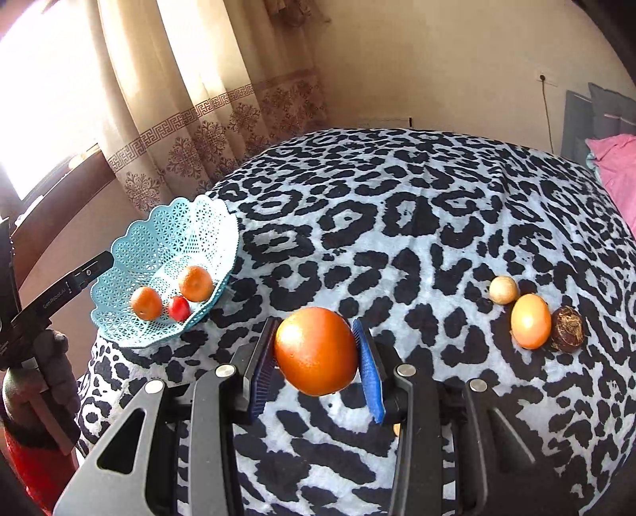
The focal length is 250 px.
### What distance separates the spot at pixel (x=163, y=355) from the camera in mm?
Roughly 206mm.

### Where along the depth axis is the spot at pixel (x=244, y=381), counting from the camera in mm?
Roughly 75mm.

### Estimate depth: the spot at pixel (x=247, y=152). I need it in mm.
Roughly 938mm.

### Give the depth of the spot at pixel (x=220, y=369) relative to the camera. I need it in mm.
Roughly 76mm.

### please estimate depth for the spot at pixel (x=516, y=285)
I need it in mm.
Roughly 157mm.

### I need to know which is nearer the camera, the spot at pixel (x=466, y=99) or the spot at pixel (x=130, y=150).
The spot at pixel (x=130, y=150).

